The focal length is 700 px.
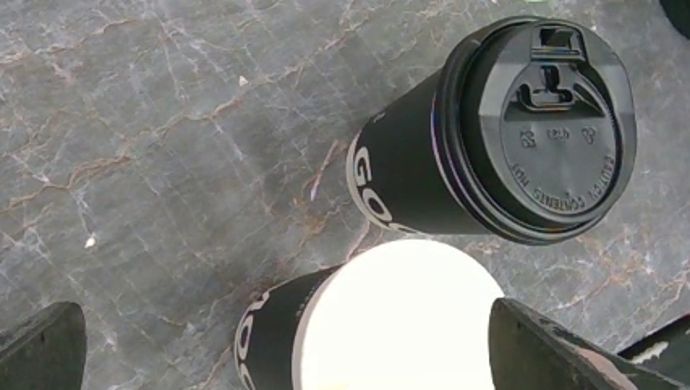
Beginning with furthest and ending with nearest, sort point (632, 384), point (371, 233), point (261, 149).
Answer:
point (371, 233) > point (261, 149) > point (632, 384)

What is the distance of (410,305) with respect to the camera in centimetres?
24.0

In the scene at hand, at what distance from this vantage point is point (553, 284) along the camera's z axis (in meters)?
0.415

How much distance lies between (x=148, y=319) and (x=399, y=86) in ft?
0.594

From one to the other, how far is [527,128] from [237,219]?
0.140 meters

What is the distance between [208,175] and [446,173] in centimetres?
11.9

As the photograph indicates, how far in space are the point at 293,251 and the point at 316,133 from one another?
6.2 centimetres

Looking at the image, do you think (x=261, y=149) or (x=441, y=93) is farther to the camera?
(x=261, y=149)

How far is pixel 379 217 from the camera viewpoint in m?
0.349

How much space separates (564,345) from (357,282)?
0.405 ft

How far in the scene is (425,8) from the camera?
0.399 meters

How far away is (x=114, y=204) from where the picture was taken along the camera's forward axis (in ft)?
0.998

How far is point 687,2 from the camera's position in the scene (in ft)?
1.557

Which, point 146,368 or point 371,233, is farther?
point 371,233

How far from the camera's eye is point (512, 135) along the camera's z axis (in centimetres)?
26.2

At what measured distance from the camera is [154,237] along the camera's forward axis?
31.1cm

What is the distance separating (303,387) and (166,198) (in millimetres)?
133

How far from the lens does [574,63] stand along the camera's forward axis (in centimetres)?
27.8

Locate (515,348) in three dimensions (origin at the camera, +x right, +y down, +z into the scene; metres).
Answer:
(0.031, 0.028, 0.130)

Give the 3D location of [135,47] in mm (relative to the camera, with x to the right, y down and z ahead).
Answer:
(-97, -68, 319)

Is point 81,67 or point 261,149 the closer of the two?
point 81,67

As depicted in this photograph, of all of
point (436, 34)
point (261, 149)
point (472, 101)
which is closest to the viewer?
point (472, 101)

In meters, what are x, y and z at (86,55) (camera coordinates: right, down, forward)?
(-0.116, -0.062, 0.308)
